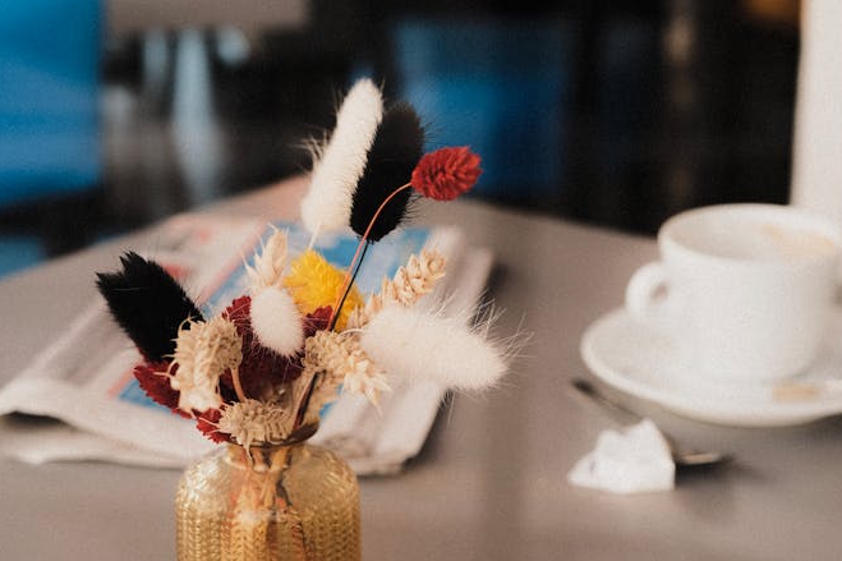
What depth does the camera see the metal spoon at, in mm? Number only.
1176
What's the depth of the white coffee cup in this frame, in mm? Number only.
1156
Who's farther from the camera here, the crumpled napkin or the dried flower bouquet?
crumpled napkin
depth of the spot at pixel x=390, y=180
In mm, please. Number only.
871
hey which is further back, the spot at pixel x=0, y=447 or the spot at pixel x=118, y=300
spot at pixel x=0, y=447
